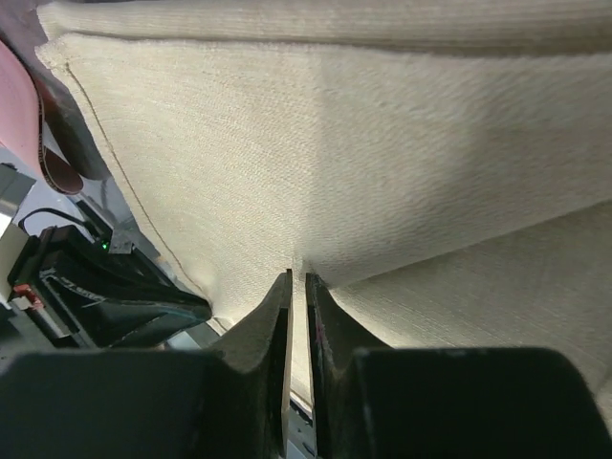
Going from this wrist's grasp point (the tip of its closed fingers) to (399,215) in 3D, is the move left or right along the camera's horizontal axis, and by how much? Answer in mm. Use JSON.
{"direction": "right", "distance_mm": 29}

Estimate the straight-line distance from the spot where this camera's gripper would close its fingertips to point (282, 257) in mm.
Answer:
17

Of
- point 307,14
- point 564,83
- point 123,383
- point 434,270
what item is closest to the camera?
point 123,383

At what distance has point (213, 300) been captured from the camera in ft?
0.91

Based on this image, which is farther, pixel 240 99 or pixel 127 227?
pixel 127 227

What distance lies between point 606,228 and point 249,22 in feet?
0.33

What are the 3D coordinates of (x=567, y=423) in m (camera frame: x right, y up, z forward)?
(0.022, -0.016, 0.031)

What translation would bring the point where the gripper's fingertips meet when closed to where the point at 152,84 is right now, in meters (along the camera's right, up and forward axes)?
(-0.060, 0.080, 0.003)

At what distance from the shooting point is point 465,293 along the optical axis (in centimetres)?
11.1

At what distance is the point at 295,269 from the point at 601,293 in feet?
0.34

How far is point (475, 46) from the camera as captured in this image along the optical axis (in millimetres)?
71

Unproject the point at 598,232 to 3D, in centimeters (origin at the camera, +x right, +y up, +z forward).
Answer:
(6.2, -0.1, 7.8)

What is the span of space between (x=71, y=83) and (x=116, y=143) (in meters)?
0.04

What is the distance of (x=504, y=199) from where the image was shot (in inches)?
3.30

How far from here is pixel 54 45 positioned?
18.0cm

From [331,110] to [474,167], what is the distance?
40mm

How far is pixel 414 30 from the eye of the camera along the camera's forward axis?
2.98 inches

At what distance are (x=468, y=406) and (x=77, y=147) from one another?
0.40 meters

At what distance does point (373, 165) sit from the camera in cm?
10.2

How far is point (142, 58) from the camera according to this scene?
0.14 m

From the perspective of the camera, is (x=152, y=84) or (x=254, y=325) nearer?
(x=254, y=325)

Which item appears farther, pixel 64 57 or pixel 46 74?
pixel 46 74

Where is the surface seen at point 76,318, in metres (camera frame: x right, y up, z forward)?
(-0.146, -0.057, 0.238)

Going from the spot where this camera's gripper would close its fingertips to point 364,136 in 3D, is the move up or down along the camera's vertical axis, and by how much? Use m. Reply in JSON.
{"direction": "up", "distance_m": 0.046}

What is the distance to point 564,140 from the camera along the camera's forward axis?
0.07 metres

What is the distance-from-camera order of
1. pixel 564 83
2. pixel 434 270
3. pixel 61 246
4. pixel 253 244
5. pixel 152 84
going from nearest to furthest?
pixel 564 83 < pixel 434 270 < pixel 152 84 < pixel 253 244 < pixel 61 246

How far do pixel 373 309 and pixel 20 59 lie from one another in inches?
13.90
